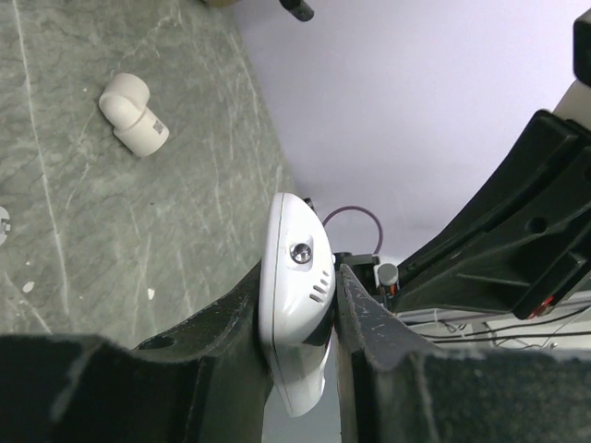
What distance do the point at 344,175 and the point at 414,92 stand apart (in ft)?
0.620

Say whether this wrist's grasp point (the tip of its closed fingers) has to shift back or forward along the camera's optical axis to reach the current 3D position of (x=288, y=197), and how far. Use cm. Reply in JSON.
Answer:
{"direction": "back", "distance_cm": 3.3}

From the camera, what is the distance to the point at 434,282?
195 mm

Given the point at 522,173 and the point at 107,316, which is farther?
the point at 107,316

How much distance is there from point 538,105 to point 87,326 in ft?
2.192

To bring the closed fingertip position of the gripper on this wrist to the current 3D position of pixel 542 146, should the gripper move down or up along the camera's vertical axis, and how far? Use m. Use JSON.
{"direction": "up", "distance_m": 0.056}

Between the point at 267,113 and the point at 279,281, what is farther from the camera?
the point at 267,113

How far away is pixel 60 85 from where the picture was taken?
12.78 inches

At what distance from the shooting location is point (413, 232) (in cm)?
74.1

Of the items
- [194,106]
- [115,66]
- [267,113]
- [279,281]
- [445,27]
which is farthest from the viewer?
[267,113]

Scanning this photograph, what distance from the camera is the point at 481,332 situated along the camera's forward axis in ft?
2.513

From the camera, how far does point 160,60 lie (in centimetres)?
45.0

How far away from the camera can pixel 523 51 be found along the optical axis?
1.905 feet

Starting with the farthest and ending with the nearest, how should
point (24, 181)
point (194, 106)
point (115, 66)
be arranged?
1. point (194, 106)
2. point (115, 66)
3. point (24, 181)

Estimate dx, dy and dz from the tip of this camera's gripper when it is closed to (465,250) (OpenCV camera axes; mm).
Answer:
(80, -4, 43)

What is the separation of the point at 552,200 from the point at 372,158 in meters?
0.541

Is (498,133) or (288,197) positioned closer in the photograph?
(288,197)

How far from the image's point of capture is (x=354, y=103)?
0.685 m

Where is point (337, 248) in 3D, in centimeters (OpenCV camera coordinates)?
(8.7, 5.5, 80.5)

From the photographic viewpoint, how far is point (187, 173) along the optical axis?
1.485 ft

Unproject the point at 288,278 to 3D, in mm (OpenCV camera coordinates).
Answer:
(-2, 15, 107)

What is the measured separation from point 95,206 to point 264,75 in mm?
465

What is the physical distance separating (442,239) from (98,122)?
0.988 feet

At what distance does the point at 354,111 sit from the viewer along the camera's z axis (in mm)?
689

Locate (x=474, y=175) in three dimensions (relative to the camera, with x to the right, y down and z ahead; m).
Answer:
(0.310, -0.079, 0.670)

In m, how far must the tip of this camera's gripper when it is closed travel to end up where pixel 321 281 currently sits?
0.038

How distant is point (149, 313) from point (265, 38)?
52.0 centimetres
